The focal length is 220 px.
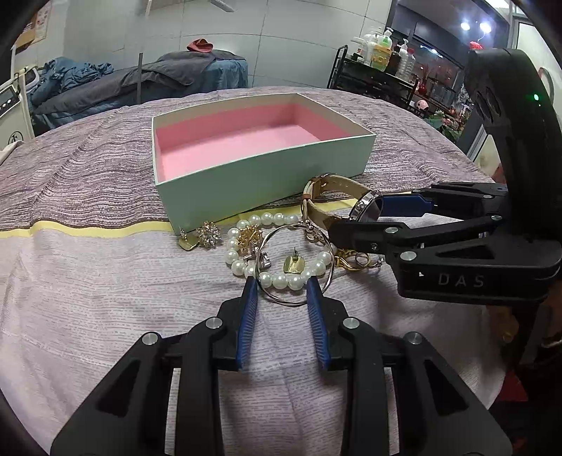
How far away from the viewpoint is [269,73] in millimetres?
1140

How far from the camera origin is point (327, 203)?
7.31 inches

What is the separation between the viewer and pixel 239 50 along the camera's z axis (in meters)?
1.027

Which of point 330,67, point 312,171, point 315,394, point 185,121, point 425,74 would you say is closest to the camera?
point 315,394

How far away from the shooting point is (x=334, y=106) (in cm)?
36.7

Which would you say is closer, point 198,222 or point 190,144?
point 198,222

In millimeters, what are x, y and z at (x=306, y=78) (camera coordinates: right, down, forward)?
(165, -950, 1145)

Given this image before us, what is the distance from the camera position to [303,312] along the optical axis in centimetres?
11.6

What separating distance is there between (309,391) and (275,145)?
242 millimetres

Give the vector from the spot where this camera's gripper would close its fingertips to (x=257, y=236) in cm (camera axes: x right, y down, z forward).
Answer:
(-1.6, -2.8, 2.0)

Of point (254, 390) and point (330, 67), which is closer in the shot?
point (254, 390)

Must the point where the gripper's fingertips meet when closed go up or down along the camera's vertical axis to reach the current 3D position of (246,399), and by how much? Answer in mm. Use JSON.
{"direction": "down", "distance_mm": 48}

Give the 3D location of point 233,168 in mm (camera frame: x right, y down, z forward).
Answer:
(-31, -38, 135)

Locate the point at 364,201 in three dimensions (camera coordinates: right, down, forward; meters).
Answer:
(0.056, -0.017, 0.135)

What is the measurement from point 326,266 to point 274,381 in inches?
3.16

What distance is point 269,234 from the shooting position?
155mm

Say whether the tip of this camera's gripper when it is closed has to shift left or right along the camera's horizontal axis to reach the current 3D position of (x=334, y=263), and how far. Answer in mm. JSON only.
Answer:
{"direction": "right", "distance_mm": 36}

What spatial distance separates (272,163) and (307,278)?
8.2cm

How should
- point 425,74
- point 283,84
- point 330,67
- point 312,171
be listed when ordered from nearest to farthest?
point 312,171
point 330,67
point 283,84
point 425,74

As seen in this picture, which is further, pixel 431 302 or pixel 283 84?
pixel 283 84

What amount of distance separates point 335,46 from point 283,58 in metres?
0.342

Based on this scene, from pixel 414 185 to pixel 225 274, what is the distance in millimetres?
229

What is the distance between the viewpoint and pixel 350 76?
2.333 ft

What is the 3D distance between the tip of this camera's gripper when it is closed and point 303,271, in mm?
16

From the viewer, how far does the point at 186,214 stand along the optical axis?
0.458 feet

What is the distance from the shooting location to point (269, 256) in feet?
0.469

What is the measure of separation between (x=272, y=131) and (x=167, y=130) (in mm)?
136
